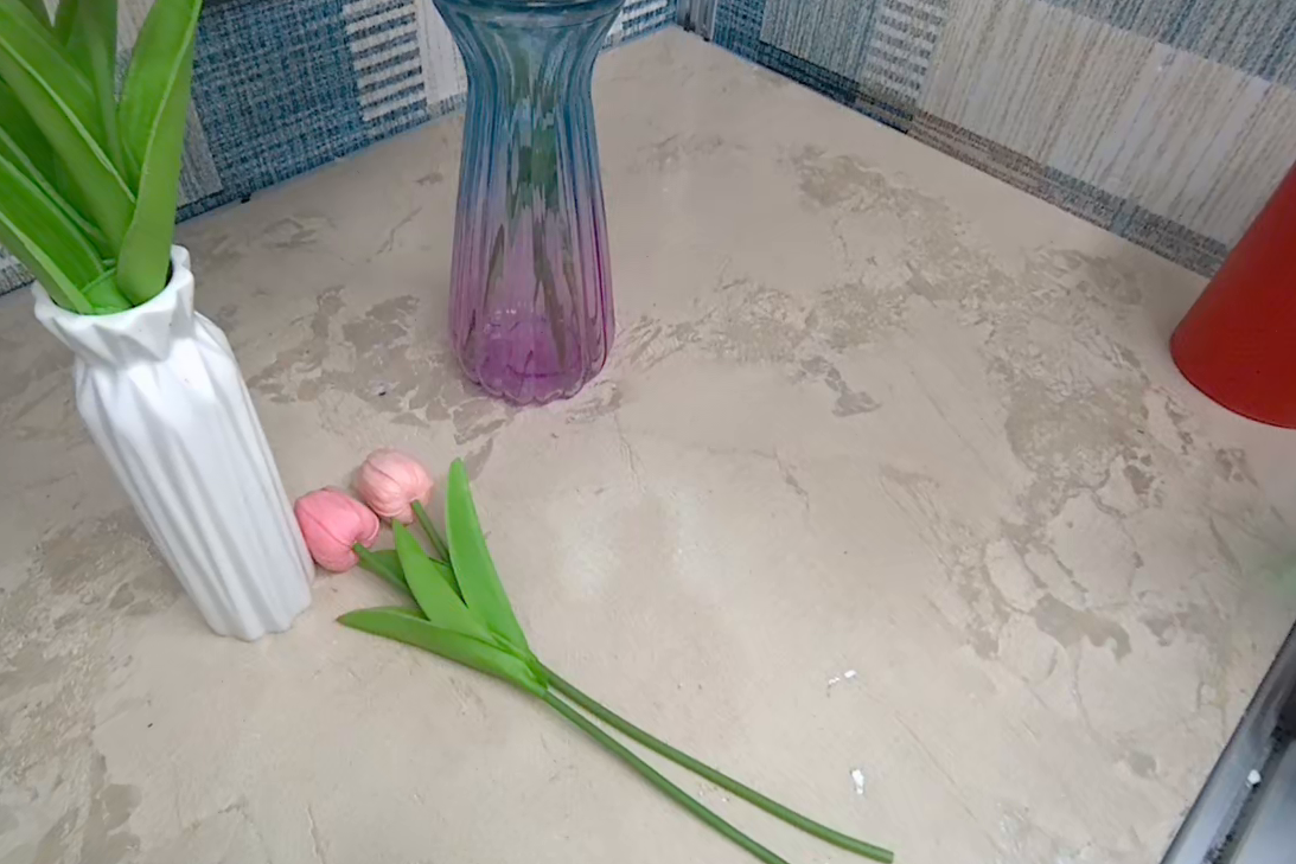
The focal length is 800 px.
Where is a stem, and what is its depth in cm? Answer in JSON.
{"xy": [561, 685], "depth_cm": 38.6}
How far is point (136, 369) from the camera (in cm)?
28.0
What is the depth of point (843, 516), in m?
0.461
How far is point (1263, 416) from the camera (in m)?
0.512
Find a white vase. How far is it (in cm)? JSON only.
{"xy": [165, 404], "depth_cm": 28.8}
